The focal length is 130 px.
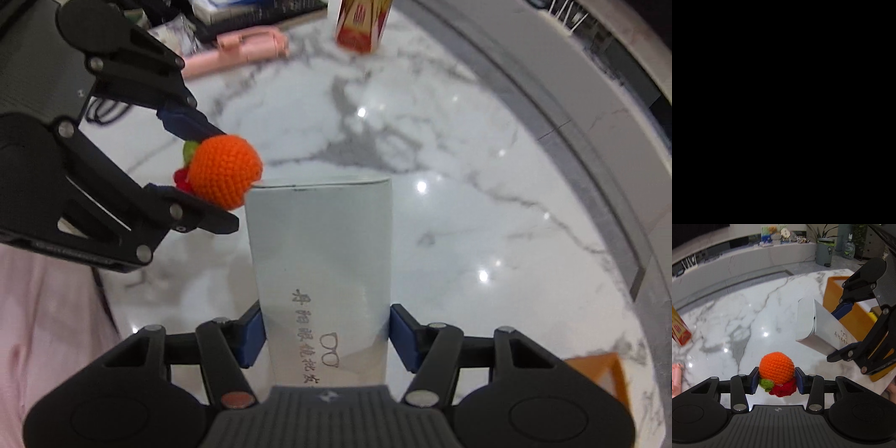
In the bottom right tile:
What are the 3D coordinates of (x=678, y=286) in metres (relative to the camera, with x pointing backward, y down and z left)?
(-1.090, -0.626, 1.294)

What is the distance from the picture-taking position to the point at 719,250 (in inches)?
49.69

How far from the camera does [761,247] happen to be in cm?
134.0

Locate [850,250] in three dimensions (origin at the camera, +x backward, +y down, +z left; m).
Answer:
(-1.852, -1.669, -1.328)

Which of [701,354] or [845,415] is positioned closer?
[845,415]

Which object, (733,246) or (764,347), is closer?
(764,347)

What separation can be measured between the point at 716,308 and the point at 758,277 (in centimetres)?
110.2

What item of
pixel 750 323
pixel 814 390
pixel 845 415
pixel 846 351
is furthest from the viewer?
pixel 750 323

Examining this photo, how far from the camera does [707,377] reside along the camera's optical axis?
0.879ft

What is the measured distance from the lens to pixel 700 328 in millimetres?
370

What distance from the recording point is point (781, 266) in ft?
5.11

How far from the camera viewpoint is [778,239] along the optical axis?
1393 millimetres

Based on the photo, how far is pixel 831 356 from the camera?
16.8 centimetres

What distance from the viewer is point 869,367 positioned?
112 mm

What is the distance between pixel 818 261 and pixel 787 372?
78.13 inches

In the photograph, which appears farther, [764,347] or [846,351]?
[764,347]

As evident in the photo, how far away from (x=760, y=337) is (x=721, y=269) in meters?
1.40

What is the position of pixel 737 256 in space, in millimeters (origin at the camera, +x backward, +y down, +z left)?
(-1224, -952, 536)

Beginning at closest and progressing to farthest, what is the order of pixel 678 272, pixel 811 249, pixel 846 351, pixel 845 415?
1. pixel 845 415
2. pixel 846 351
3. pixel 678 272
4. pixel 811 249

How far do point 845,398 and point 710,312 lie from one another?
1.611 ft

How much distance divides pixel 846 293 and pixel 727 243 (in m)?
1.79

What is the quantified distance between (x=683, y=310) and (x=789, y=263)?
1.47 m

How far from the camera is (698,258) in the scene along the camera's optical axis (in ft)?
3.79
